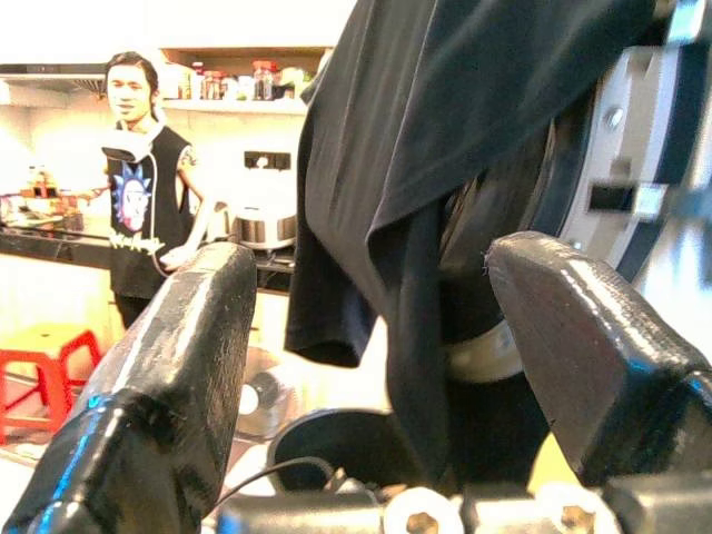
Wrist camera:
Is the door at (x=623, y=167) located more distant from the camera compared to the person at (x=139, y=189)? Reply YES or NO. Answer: NO
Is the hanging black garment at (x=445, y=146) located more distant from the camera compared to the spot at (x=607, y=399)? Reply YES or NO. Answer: YES
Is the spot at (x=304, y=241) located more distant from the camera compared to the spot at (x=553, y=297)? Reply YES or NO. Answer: YES
